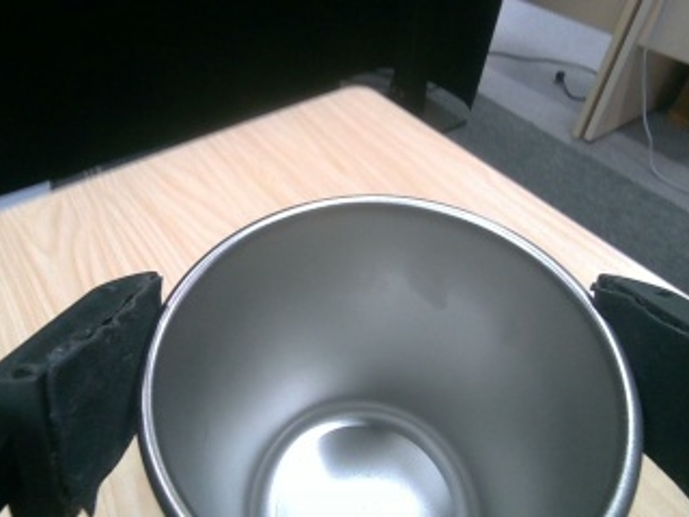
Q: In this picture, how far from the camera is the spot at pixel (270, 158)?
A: 44.0 cm
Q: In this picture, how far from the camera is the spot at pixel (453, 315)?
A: 9.9 cm
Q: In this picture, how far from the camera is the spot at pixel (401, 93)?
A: 137.5 cm
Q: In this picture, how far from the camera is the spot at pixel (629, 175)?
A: 145.3 cm
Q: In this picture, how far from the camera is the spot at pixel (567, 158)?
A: 151.5 cm
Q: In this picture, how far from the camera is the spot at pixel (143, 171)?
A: 42.8 cm
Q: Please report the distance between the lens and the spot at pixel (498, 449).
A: 9.4 cm
